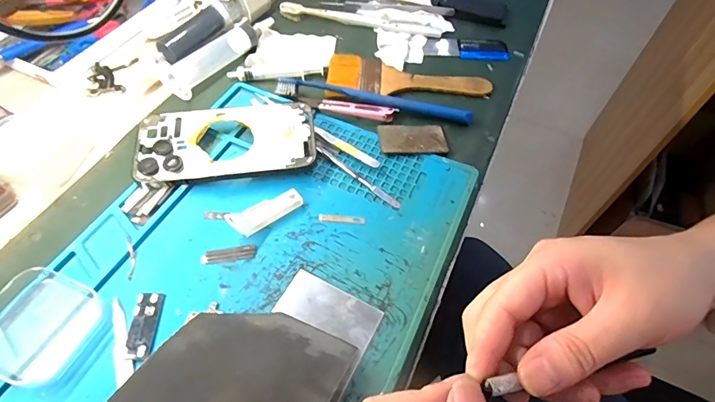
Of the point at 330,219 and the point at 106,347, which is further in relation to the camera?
the point at 330,219

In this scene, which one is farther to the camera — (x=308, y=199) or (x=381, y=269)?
(x=308, y=199)

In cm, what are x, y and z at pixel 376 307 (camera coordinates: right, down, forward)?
(1.3, 7.3, 28.5)

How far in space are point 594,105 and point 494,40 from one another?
1.155 metres

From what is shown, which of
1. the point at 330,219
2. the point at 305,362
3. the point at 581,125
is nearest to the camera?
the point at 305,362

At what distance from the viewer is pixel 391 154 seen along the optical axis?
1.191 feet

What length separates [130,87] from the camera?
411 mm

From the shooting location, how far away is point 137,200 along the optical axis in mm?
326

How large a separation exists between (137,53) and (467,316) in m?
0.421

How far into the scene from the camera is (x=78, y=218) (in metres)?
0.322

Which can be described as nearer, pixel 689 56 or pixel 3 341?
pixel 3 341

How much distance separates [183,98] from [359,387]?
1.014ft

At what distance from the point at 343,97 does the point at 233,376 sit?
0.263 metres

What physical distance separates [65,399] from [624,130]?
1.130 m

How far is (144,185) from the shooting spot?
0.332m

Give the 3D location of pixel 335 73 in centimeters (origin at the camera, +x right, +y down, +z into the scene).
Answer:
(-2.3, -12.8, 41.8)

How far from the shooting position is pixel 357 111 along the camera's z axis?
0.387 metres

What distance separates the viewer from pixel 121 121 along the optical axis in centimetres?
38.0

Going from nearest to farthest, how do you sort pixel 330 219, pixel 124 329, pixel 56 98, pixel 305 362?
1. pixel 305 362
2. pixel 124 329
3. pixel 330 219
4. pixel 56 98

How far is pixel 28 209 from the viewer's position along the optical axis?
1.060 feet

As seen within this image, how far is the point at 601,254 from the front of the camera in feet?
0.670

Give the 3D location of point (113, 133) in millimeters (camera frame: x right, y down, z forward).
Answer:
(-215, -60, 370)

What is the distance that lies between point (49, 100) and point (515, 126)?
1.385 metres
